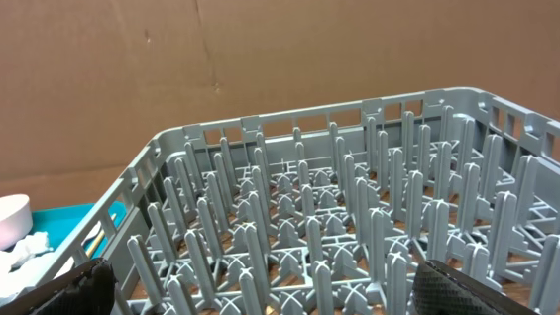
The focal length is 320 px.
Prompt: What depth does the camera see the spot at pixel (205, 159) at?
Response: 50.8 cm.

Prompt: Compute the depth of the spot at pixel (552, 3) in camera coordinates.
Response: 51.8 cm.

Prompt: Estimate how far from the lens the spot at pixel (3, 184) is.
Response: 67.3 cm.

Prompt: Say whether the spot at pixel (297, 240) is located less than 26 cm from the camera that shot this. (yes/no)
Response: No.

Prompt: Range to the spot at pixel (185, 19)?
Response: 53.7 cm.

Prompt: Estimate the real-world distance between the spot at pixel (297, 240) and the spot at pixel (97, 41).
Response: 49.9 cm.

